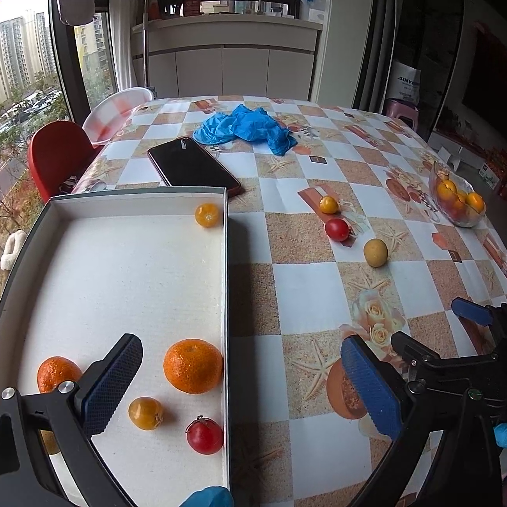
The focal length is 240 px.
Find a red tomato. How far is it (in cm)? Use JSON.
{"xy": [337, 227], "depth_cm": 22.0}
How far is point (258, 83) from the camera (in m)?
1.217
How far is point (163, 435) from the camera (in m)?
0.128
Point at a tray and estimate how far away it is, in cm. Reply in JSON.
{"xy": [107, 265], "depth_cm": 20.2}
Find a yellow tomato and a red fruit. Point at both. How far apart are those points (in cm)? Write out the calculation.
Yellow tomato: at (207, 213), depth ≈ 22.2 cm
Red fruit: at (204, 435), depth ≈ 11.7 cm
Offset across the image ≈ 15.1 cm
Depth offset = 22.2 − 11.7 = 10.5 cm
Total distance = √(offset across the image² + depth offset²) = √(15.1² + 10.5²) = 18.4 cm
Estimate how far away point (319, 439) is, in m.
0.132
